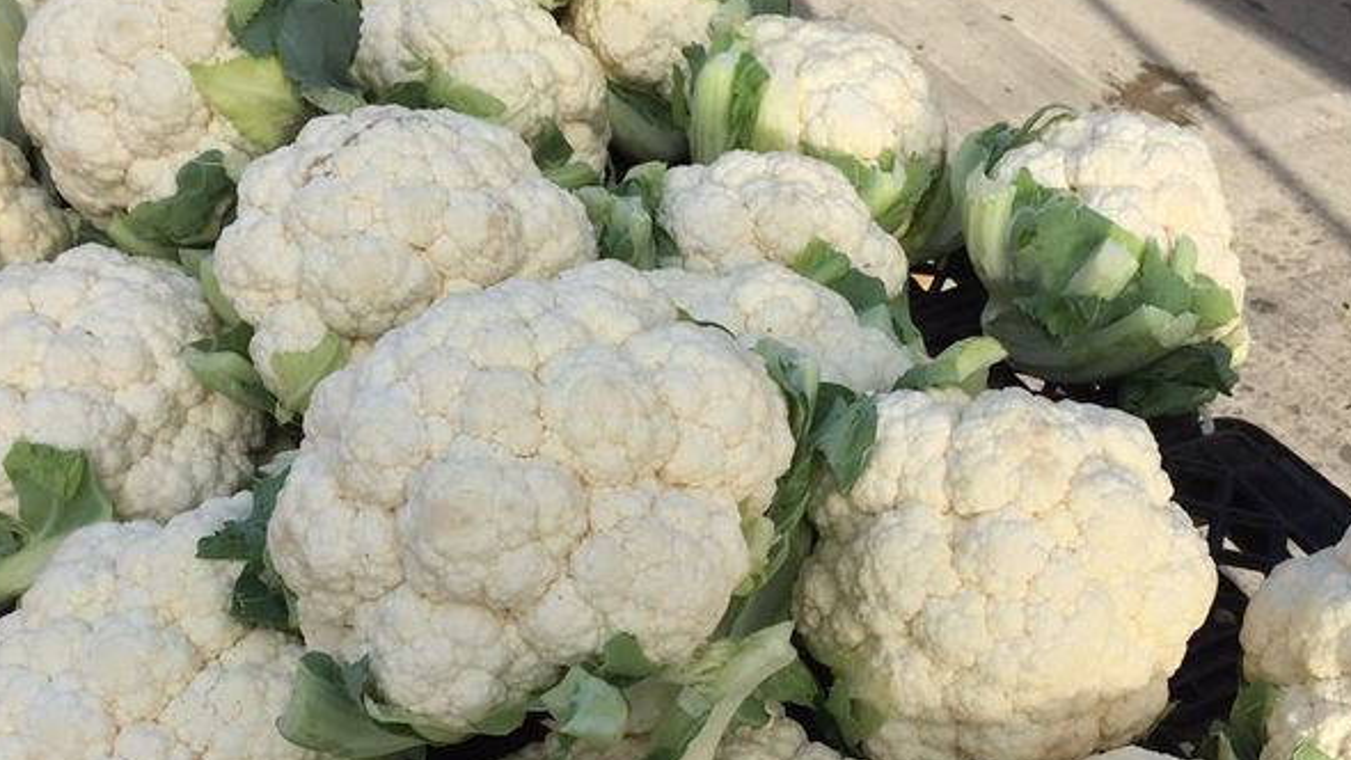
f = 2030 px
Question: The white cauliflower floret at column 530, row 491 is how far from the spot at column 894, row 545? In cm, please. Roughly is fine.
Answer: Estimated: 15 cm.

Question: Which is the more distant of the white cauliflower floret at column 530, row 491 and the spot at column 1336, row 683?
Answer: I think the spot at column 1336, row 683.

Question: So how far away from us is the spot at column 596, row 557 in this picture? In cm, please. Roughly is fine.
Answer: It's 67 cm away.

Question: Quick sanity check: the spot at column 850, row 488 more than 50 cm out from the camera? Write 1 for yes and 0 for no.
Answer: 1

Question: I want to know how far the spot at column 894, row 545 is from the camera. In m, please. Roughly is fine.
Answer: Close to 0.75 m.

